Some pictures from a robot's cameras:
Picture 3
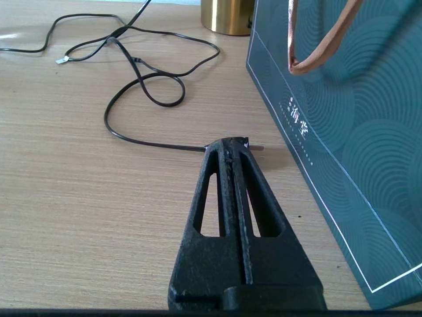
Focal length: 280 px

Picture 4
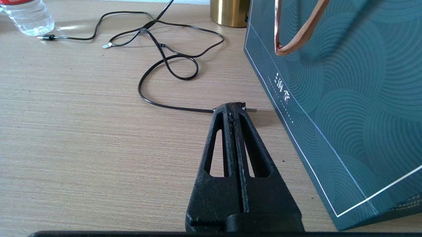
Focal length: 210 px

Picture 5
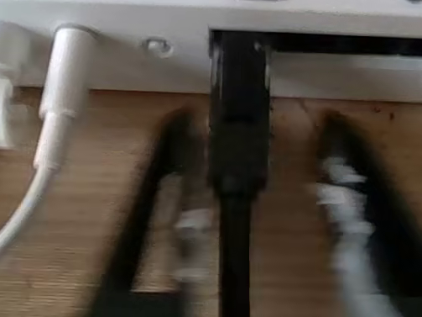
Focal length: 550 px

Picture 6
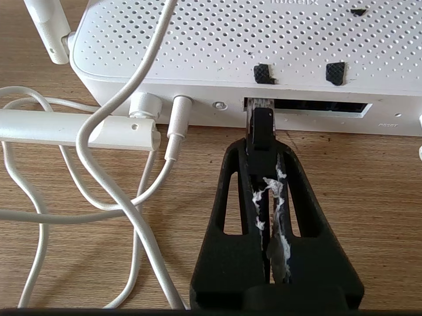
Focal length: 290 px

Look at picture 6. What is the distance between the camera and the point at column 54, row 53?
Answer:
15.0 cm.
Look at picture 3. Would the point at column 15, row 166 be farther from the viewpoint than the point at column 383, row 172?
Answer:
Yes.
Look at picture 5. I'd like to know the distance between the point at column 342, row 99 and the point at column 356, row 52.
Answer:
1.9 cm.
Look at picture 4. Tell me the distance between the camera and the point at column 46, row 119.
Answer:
29.1 cm.
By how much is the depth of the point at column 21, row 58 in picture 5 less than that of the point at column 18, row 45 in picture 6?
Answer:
7.4 cm.
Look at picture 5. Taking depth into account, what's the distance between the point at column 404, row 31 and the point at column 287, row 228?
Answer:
4.7 cm.
